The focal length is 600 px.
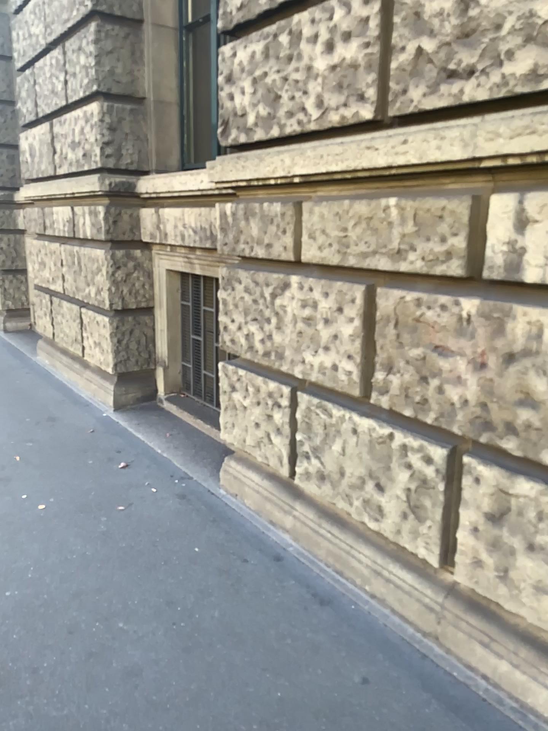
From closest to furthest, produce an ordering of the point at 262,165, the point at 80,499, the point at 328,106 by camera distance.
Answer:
the point at 328,106
the point at 262,165
the point at 80,499

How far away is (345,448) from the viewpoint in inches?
96.7

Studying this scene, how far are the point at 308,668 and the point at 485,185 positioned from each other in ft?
5.51

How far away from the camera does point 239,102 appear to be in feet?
9.12

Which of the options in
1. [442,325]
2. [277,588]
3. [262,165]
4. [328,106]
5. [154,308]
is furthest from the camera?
[154,308]

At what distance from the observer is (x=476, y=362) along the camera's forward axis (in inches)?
74.0

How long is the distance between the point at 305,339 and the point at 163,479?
1.43 metres

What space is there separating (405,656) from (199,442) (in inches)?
85.9

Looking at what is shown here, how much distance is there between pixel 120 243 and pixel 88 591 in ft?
9.05

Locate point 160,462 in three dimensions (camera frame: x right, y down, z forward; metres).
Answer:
(-0.70, 0.65, 3.74)

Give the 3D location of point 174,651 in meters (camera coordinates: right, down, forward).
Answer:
(-0.35, 1.04, 2.13)

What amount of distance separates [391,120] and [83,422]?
3291 millimetres

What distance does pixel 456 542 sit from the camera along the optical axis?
6.63 feet

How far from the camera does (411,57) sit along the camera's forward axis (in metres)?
1.96

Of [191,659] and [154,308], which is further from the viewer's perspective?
[154,308]

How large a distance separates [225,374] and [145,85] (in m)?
2.51

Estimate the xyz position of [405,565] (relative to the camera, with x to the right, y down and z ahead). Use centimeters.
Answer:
(50, 78, 226)

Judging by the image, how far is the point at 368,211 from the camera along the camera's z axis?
7.24 feet

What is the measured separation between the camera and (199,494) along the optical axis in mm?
3334

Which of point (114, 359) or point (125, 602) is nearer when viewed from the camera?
point (125, 602)

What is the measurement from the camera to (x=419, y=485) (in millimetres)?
2150

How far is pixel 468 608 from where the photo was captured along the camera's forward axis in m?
2.02

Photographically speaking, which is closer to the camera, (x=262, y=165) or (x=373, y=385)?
(x=373, y=385)
